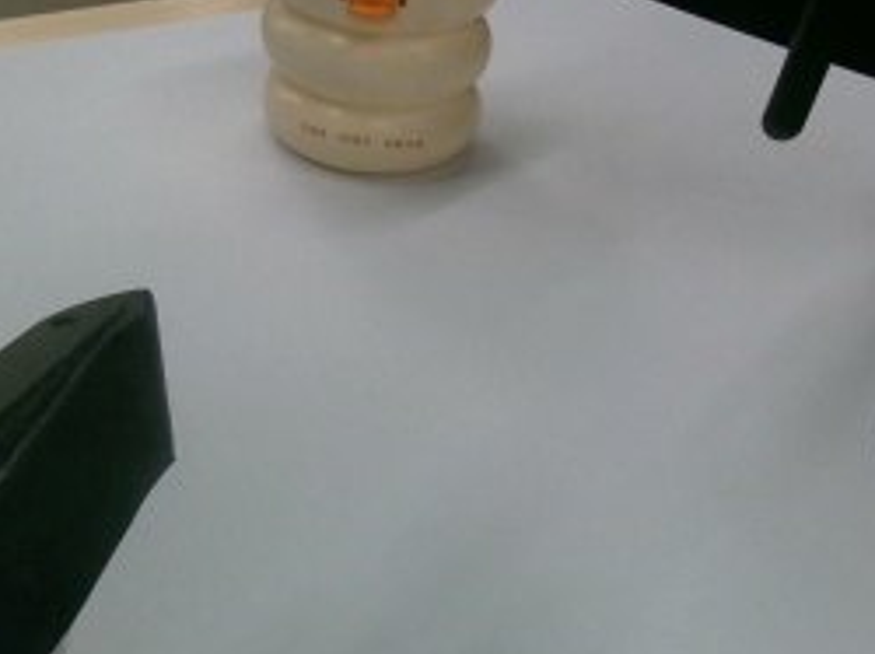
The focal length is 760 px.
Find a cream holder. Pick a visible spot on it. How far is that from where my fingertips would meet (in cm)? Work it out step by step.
Where the fingertips would meet: at (516, 317), depth ≈ 11.4 cm
Cream holder: at (376, 36), depth ≈ 30.4 cm
Forward = object depth − fingertip depth = 30.4 − 11.4 = 19.0 cm
Right of the fingertips ≈ -4.0 cm
Down from the fingertips ≈ -10.0 cm
Straight-line distance = √(forward² + right² + down²) = √(19.0² + (-4.0)² + (-10.0)²) = 21.8 cm
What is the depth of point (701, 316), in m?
0.287
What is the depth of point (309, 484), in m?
0.206
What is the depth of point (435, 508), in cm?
20.4
